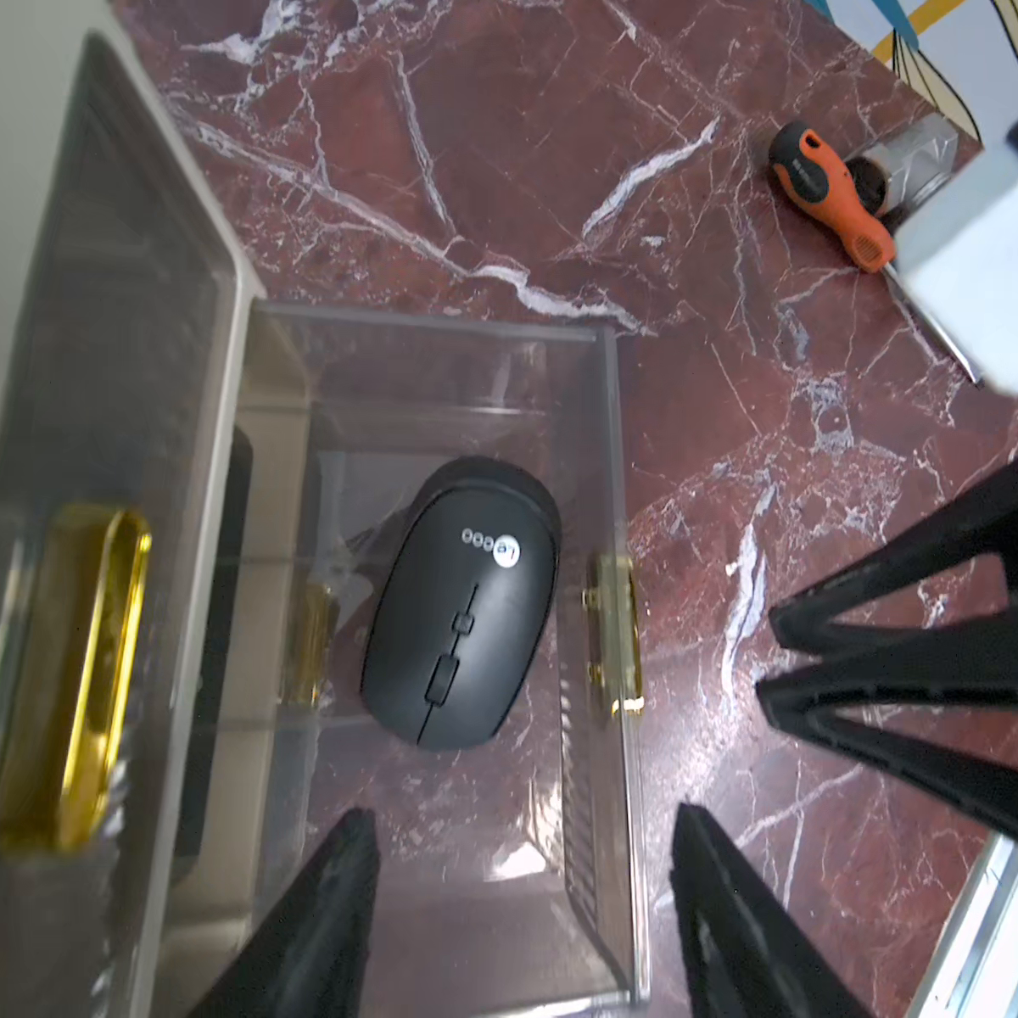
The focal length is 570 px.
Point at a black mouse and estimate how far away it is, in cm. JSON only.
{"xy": [464, 606], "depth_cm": 19.0}
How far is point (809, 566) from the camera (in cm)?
33.3
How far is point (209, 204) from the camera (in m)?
0.129
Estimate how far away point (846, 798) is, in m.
0.312
